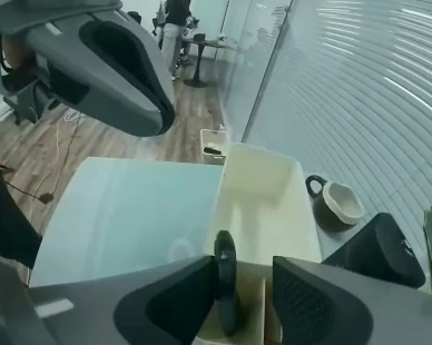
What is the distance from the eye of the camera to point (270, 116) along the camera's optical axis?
0.878m

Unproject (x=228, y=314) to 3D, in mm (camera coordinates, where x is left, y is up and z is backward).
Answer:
(-5, -86, -83)

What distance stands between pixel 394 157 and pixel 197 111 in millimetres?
2132

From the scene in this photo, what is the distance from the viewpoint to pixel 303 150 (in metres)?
0.583

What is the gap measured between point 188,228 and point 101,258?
0.447 feet

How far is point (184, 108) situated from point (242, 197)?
206.3 cm

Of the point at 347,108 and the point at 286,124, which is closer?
the point at 347,108

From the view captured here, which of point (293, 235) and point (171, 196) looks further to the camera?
point (171, 196)

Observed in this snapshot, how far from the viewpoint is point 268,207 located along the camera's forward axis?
0.303 meters

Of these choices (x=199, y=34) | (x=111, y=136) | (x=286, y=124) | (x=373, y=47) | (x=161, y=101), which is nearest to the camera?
(x=161, y=101)

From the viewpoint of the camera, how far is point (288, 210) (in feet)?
0.817

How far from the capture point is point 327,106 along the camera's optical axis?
45.9 cm

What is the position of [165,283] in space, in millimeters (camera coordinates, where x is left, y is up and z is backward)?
(22, -45, -61)

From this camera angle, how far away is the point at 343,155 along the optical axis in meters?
0.393

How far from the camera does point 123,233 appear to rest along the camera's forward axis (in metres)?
0.240

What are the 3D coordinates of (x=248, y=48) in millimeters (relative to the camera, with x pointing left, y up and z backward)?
(-251, 1098, -1268)

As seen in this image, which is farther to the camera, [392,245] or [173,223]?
[173,223]

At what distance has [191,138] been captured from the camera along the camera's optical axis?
5.529 feet

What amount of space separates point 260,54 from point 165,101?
122.9 cm

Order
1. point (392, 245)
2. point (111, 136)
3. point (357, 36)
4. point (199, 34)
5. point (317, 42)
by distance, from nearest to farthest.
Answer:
point (392, 245), point (357, 36), point (317, 42), point (111, 136), point (199, 34)

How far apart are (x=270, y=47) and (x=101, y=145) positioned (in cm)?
157.7

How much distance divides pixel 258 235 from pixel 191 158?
1.277m

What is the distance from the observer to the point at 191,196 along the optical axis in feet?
0.997
